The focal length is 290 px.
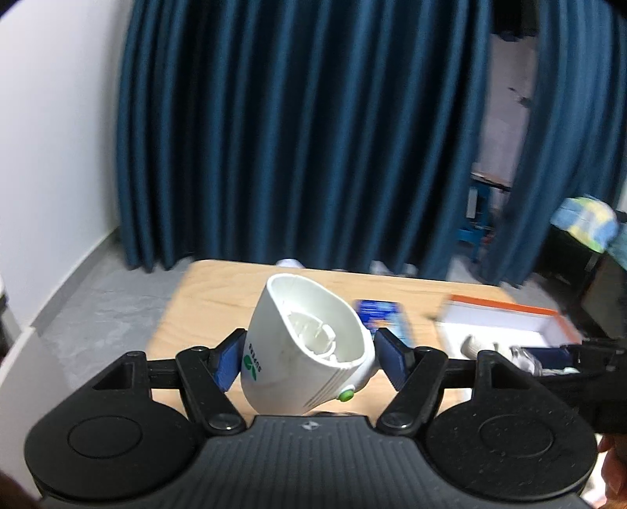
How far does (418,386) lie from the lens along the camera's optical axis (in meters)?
0.074

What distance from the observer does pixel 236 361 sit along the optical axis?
0.116m

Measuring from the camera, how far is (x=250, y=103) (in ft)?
2.633

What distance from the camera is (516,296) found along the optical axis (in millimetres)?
1212

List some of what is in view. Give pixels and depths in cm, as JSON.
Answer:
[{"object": "wooden table", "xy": [203, 289], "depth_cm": 40.2}]

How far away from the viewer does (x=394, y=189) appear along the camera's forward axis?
95.8 centimetres

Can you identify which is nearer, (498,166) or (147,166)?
(147,166)

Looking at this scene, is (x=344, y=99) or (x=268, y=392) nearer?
(x=268, y=392)

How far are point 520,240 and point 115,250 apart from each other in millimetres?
1947

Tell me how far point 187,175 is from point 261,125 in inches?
12.81

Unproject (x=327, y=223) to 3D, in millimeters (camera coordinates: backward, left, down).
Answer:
(-1027, -54, -156)

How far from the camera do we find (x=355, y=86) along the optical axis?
77.7cm

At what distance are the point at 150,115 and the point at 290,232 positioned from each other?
672mm

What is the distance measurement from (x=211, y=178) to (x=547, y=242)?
5.872 ft

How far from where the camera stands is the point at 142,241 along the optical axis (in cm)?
94.1

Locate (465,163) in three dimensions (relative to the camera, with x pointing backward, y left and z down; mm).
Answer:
(-890, -546, -371)

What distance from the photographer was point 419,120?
0.898 m

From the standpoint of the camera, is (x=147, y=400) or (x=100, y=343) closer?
(x=147, y=400)
